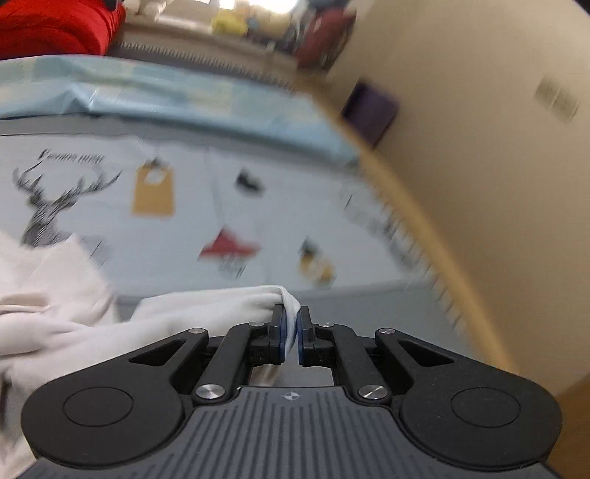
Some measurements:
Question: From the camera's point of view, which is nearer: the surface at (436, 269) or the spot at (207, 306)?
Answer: spot at (207, 306)

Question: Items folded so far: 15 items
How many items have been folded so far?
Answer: So far, 15 items have been folded.

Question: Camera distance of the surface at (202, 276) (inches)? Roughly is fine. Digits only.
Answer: 12

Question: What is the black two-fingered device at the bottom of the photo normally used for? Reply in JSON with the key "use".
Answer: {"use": "gripping and picking up objects"}

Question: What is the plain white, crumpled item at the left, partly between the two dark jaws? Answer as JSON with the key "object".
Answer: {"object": "white cloth"}

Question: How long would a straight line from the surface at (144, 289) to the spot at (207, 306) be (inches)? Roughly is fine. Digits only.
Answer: 6

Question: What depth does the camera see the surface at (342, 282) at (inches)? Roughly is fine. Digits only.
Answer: 16

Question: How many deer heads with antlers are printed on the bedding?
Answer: One deer head

